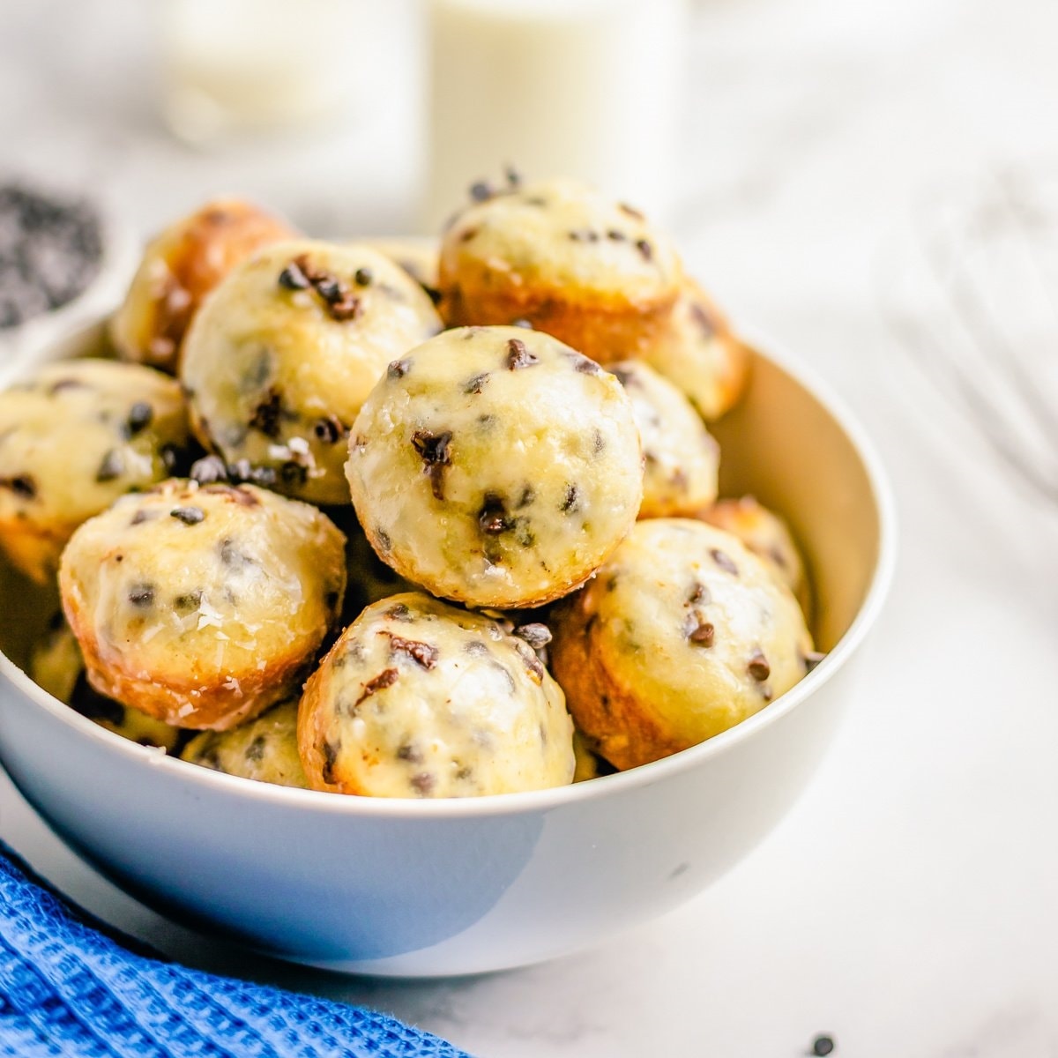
From this vantage point, how far off is the mini chocolate chip muffin @ (496, 466)?
[A] 29 cm
[B] 17 cm

[A] 29 cm

For a two-finger grasp, how wide is the mini chocolate chip muffin @ (496, 466)?
[A] 3 cm
[B] 13 cm
[C] 7 cm
[D] 4 cm

[D] 4 cm

